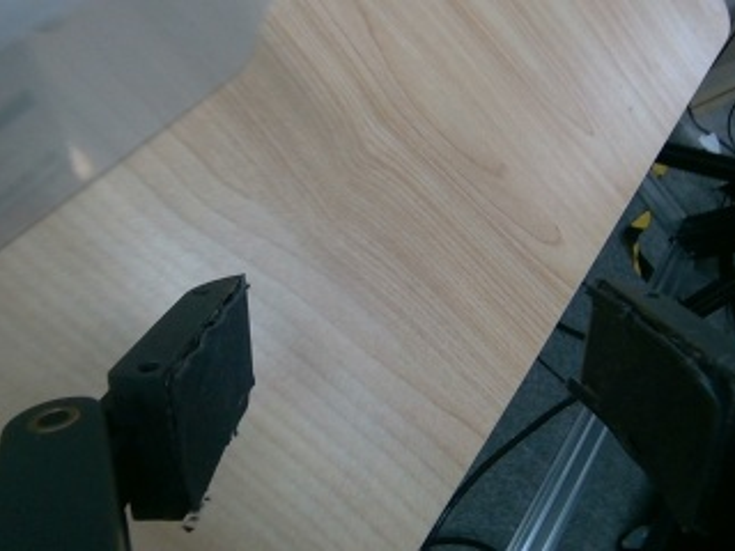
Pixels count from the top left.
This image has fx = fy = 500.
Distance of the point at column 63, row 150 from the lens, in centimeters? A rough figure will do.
Looks like 15cm.
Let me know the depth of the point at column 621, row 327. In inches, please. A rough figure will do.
3in from the camera.
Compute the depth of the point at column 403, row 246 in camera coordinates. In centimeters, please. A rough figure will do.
Depth: 19cm.
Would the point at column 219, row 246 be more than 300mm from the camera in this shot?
No
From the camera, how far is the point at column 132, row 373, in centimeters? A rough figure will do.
I'd estimate 7cm.
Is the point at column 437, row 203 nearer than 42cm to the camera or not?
Yes
